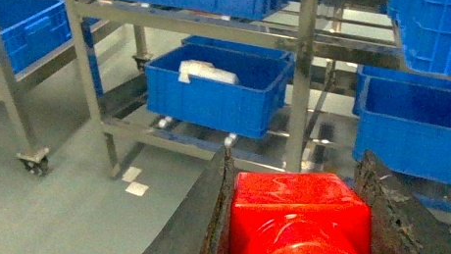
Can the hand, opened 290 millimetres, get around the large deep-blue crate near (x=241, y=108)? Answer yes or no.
no
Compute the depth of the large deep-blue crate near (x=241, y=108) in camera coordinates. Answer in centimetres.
121.1 centimetres
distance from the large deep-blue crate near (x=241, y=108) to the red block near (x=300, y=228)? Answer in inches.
44.6 inches
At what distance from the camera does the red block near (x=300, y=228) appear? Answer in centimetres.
8.1 centimetres
